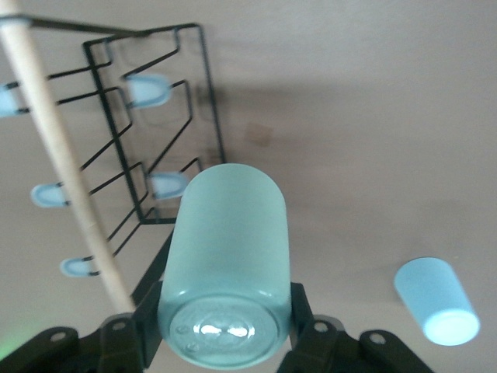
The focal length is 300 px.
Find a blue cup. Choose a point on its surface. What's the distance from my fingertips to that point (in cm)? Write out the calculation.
Where the fingertips would meet: at (230, 297), depth ~ 16.4 cm
Blue cup: at (435, 301), depth ~ 34.3 cm
Forward = object depth - fingertip depth = 34.3 - 16.4 = 17.9 cm
Right of the fingertips ~ 22.4 cm
Down from the fingertips ~ 7.2 cm
Distance = sqrt(forward**2 + right**2 + down**2) = sqrt(17.9**2 + 22.4**2 + 7.2**2) = 29.6 cm
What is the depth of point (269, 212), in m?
0.161
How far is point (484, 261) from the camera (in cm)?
38.9
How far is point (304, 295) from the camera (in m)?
0.139
